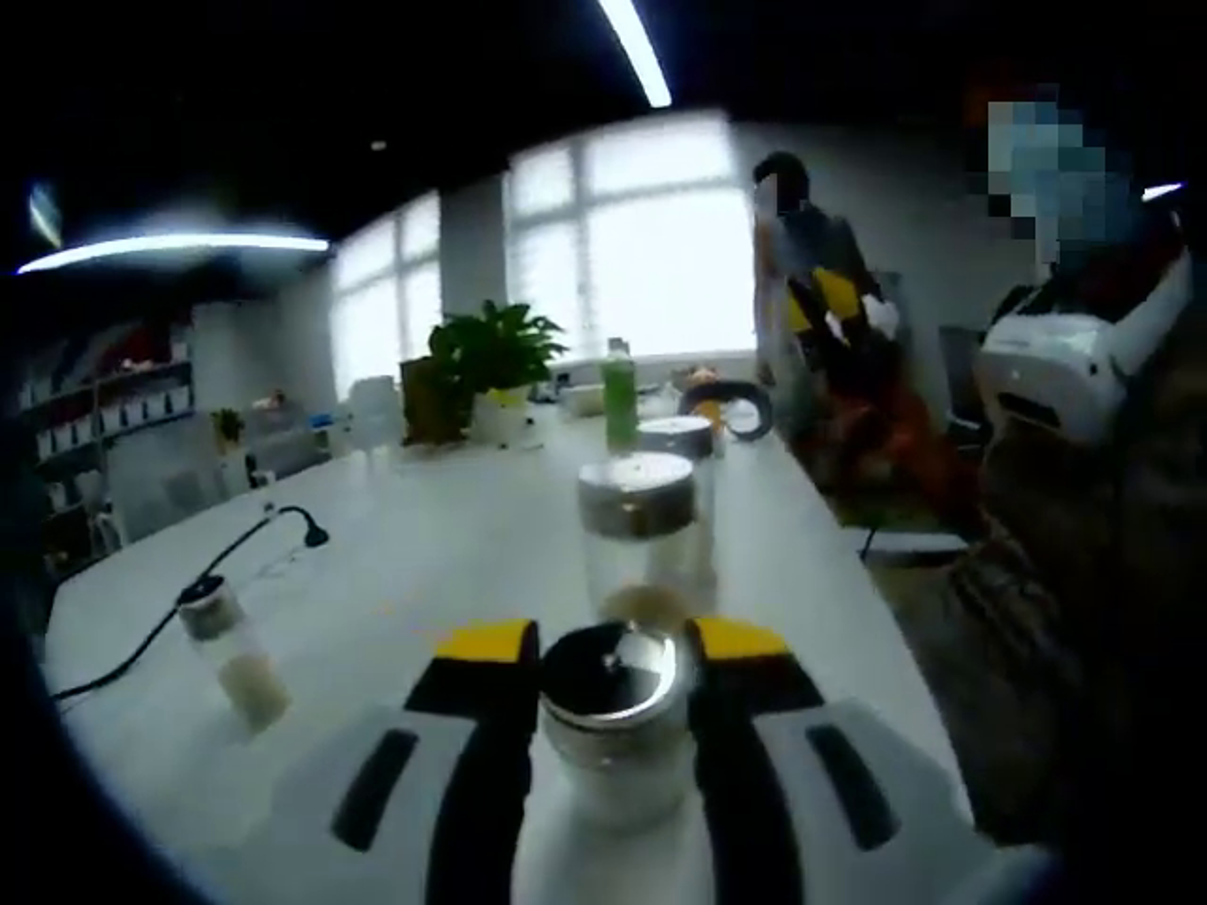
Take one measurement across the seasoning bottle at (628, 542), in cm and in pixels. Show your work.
True size ≈ 4.9 cm
Opposite edges: (585, 544), (694, 540)
Size in pixels = √((694 − 585)² + (544 − 540)²) = 109 px
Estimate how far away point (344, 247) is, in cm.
308.8
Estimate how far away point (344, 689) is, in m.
0.17
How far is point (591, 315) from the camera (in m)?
2.57
